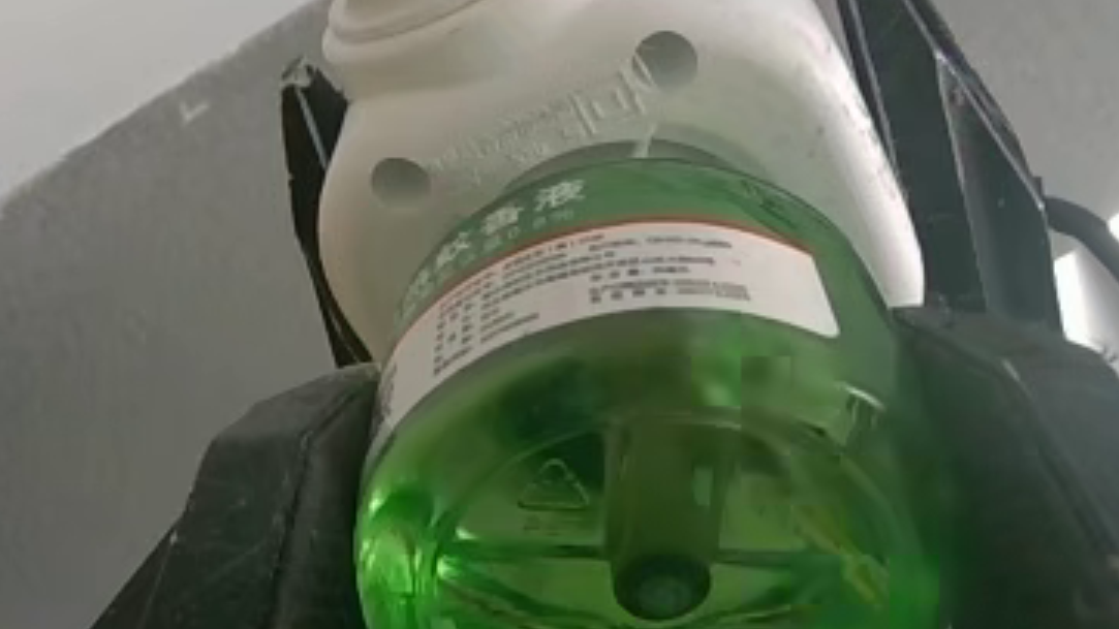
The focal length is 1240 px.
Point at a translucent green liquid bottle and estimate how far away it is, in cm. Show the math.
Location: (643, 562)
Edges: (362, 507), (915, 434)
Apparent span = √((915 − 362)² + (507 − 434)²) = 558 px
Physical span ≈ 3.7 cm
Distance = focal length × physical span ÷ apparent span = 1240 × 3.7 ÷ 558 = 8.2 cm
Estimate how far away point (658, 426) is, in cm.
8.0
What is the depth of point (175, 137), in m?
0.671
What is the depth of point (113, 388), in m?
0.712
